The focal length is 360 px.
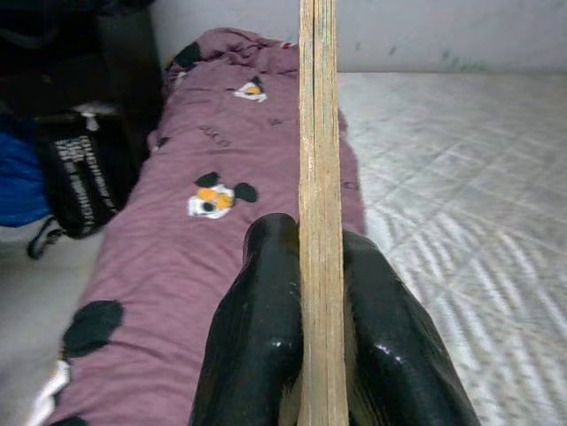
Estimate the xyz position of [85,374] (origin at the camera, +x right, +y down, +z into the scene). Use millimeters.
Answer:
(-234, 189, 417)

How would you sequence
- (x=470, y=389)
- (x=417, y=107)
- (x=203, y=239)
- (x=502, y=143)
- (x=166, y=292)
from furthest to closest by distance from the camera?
(x=417, y=107)
(x=502, y=143)
(x=203, y=239)
(x=166, y=292)
(x=470, y=389)

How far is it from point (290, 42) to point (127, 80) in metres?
0.554

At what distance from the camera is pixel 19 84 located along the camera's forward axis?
92.8cm

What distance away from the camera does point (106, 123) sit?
1.035 metres

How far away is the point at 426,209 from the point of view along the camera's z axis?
0.694m

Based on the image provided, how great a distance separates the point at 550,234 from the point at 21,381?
1176 millimetres

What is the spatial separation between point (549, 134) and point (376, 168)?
51.0 cm

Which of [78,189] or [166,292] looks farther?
[78,189]

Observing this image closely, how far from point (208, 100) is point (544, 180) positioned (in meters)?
0.823

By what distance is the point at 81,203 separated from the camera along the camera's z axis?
1123mm

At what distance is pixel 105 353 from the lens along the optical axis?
0.437 metres

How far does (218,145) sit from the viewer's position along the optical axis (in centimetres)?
82.2

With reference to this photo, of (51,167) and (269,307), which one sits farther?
(51,167)

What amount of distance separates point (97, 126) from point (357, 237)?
113.0 centimetres

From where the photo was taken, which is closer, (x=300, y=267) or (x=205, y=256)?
(x=300, y=267)

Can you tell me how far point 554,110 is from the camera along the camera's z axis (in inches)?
41.16

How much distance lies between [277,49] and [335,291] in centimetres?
124.1

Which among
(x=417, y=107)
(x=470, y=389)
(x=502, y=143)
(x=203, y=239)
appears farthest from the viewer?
(x=417, y=107)

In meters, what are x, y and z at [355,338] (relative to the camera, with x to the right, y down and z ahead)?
(0.012, 0.022, 0.061)

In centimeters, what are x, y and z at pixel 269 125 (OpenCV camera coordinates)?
(-4.1, -21.4, 89.0)

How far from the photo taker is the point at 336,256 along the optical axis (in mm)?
72

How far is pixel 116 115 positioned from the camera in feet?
3.345
